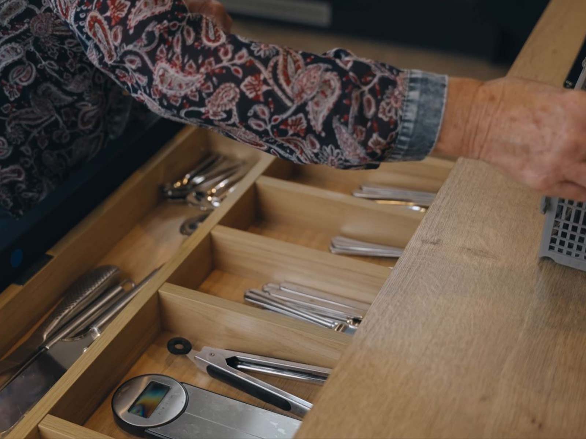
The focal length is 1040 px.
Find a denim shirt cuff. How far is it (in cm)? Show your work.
Location: (421, 116)
Edge pixels: (409, 159), (432, 74)
Size in the image = √((432 − 409)² + (159 − 74)²) = 88 px
Physical size ≈ 9.5 cm
Distance = focal length × physical size ÷ size in the image = 1040 × 9.5 ÷ 88 = 112.3 cm
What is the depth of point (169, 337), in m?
1.39
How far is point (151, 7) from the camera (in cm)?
114.3
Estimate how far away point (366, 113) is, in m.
1.11
